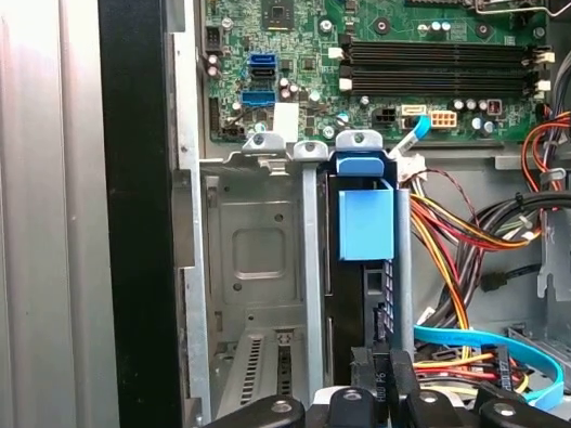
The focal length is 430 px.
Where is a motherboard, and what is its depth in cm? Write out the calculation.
Pixel: (333, 35)
Edge pixels: (204, 42), (543, 42)
Size in pixels = 543 - 204 = 339 px
Physical size ≈ 24.1 cm
Depth = focal length · physical size / size in pixels = 430 · 24.1 / 339 = 30.6 cm
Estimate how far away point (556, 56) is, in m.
0.32
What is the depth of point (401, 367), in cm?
13.5
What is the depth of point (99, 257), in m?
0.30
